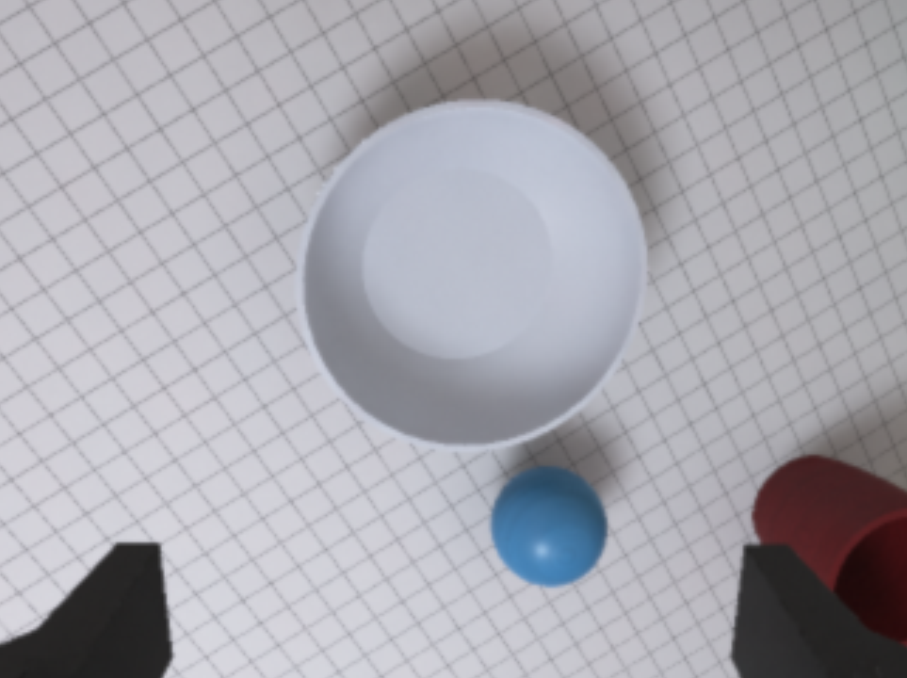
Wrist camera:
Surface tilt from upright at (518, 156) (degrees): 49
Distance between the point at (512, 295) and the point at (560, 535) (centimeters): 7.9
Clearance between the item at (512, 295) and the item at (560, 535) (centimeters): 2.0
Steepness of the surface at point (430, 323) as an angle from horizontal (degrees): 0
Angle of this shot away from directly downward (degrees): 19
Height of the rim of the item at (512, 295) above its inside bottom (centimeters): 3.0
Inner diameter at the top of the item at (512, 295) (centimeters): 10.1
